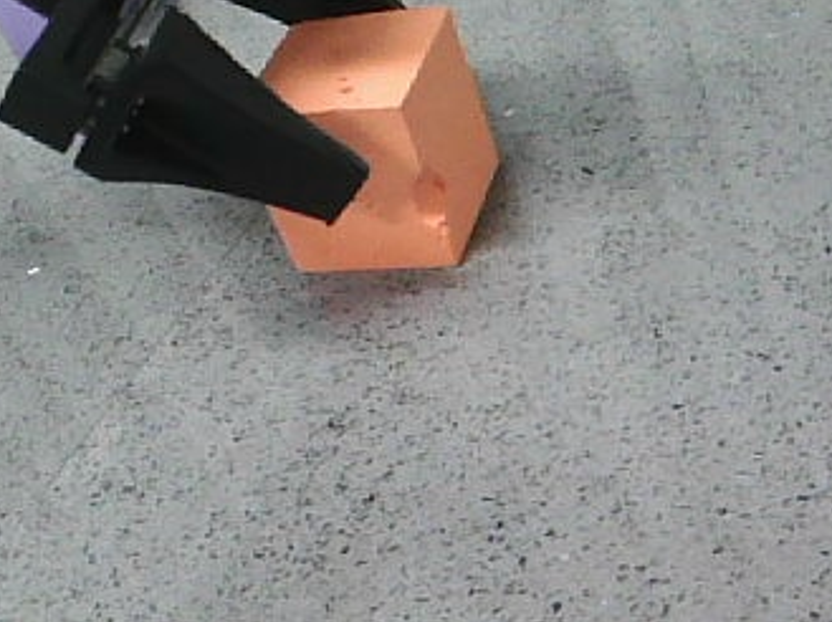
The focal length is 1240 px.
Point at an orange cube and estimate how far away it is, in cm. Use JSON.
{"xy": [383, 82], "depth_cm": 38.3}
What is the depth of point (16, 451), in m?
0.398
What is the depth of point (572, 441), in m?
0.347
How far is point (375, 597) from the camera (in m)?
0.324
